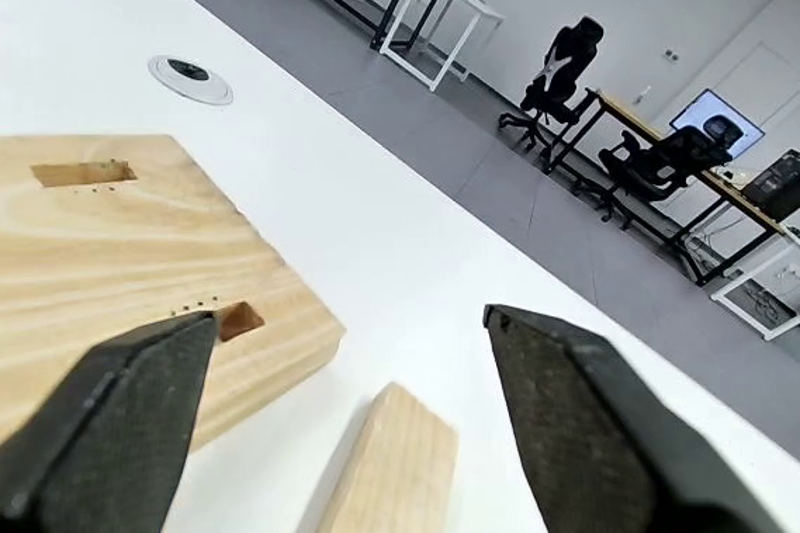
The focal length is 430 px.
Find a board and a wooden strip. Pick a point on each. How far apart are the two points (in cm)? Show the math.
Board: at (63, 243), depth ~ 14.2 cm
Wooden strip: at (385, 518), depth ~ 13.9 cm
Difference across the image ~ 13.9 cm
Depth difference = 14.2 - 13.9 = 0.3 cm
Straight-line distance = sqrt(difference across the image**2 + depth difference**2) = sqrt(13.9**2 + 0.3**2) = 13.9 cm
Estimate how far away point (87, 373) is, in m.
0.065
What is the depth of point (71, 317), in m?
0.128
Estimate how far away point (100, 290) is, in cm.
13.8
